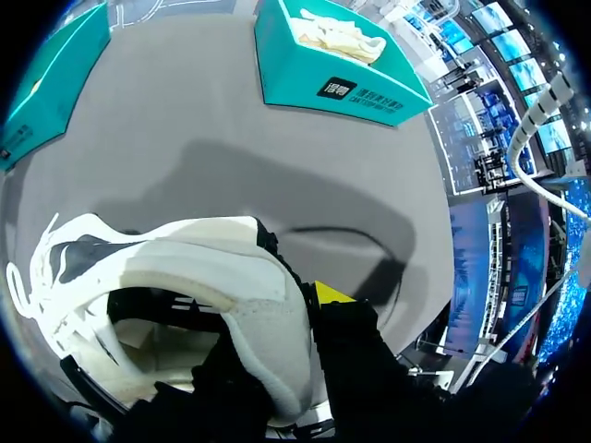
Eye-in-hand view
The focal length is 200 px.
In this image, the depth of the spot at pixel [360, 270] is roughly 34.1 centimetres.
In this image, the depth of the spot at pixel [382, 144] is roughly 42.3 centimetres.
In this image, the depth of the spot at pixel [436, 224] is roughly 49.8 centimetres.
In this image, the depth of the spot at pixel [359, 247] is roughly 34.7 centimetres.
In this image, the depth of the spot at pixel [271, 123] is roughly 30.4 centimetres.
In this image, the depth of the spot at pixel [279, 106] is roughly 31.5 centimetres.
